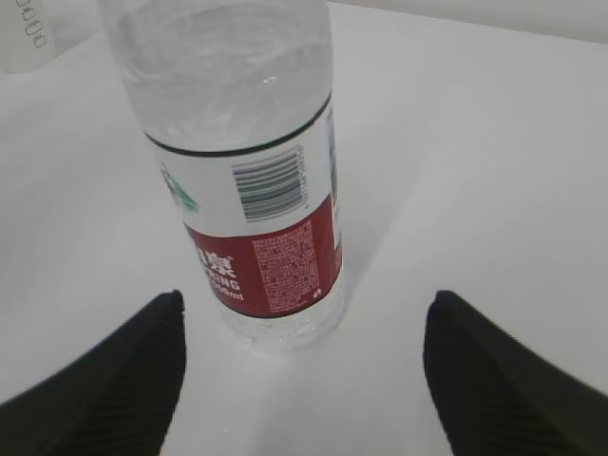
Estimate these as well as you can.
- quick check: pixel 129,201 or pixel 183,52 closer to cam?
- Pixel 183,52.
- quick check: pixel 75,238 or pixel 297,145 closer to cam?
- Pixel 297,145.
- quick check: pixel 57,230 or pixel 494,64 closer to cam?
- Pixel 57,230.
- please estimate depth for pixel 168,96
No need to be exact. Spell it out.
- Twelve centimetres.
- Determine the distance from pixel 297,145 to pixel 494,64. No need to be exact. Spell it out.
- Thirty centimetres.
